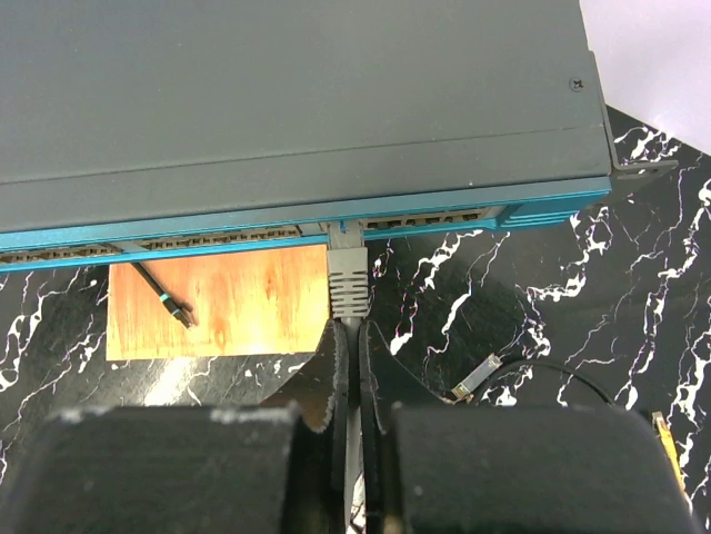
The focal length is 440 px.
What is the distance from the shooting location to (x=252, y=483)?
0.138 ft

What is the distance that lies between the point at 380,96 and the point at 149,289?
379mm

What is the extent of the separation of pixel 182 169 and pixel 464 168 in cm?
8.6

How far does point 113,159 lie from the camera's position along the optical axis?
13.4cm

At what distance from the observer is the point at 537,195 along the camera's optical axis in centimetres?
13.1

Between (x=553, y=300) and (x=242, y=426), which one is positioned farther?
(x=553, y=300)

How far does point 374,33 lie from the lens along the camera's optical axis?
0.455 feet

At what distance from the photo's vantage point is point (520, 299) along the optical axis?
0.451m

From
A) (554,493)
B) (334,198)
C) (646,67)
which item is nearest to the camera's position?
(554,493)

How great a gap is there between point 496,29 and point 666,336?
437mm

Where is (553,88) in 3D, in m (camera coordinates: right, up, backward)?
(0.061, 0.057, -0.135)

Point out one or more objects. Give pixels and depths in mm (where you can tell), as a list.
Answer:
- grey cable [351,389]
- plug [348,279]: 138 mm

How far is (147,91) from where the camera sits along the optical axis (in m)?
0.137

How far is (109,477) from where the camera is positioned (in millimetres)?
31

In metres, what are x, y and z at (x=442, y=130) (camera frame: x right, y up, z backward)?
(0.026, 0.043, -0.134)

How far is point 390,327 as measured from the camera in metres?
0.446

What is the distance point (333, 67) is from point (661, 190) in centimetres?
47.4

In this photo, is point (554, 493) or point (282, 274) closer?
point (554, 493)
